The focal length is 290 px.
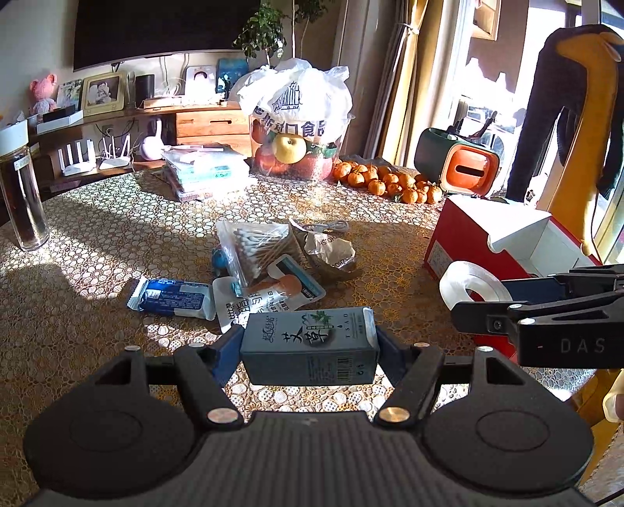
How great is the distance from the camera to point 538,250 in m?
0.44

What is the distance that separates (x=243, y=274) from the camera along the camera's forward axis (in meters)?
0.32

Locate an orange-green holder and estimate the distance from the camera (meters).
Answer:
[456, 168], 0.608 meters

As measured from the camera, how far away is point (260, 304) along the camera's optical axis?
29.0 centimetres

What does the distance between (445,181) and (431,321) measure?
0.44 metres

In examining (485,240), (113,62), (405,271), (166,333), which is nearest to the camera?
(166,333)

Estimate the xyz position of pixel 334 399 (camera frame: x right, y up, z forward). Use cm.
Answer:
(2.2, -12.0, 23.0)

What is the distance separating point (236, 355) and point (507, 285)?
0.19m

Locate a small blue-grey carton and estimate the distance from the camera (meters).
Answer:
[310, 345], 0.131 meters

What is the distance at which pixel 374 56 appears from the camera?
4.394 ft

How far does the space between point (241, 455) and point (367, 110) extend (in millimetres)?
1783

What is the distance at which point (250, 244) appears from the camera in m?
0.33

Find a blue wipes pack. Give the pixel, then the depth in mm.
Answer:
[172, 300], 275 mm

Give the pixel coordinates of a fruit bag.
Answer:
(296, 125)

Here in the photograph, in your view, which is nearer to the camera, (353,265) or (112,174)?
(353,265)

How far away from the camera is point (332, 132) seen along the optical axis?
0.54 meters

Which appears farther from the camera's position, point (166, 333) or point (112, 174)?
point (112, 174)

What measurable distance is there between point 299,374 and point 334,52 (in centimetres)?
184.6

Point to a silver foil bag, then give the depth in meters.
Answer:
[330, 252], 0.335 meters

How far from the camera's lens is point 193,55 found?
55.83 inches

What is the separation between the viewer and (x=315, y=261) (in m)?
0.31

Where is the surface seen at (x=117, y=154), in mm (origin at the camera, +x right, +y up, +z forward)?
(-1219, 667, 1475)

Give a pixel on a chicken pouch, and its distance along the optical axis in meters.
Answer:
(269, 298), 0.297 meters
